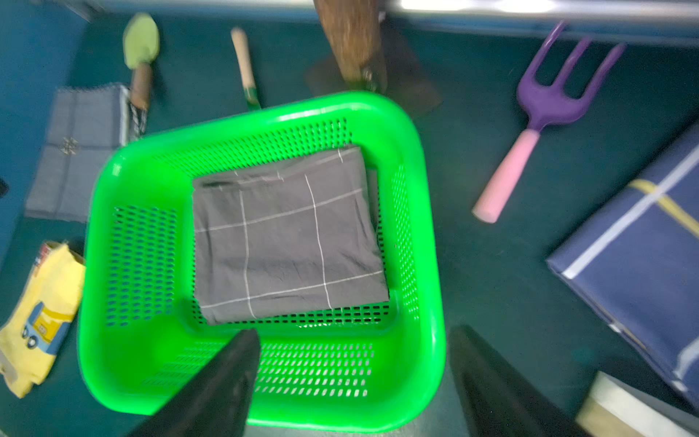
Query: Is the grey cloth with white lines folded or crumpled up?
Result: Folded
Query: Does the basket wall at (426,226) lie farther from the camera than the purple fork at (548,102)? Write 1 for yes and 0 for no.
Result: 0
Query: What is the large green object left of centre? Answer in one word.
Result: Basket
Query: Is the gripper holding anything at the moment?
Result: No, nothing
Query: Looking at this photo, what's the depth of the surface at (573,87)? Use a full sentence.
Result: Relative to the camera, the surface at (573,87) sits at a depth of 10.5 in.
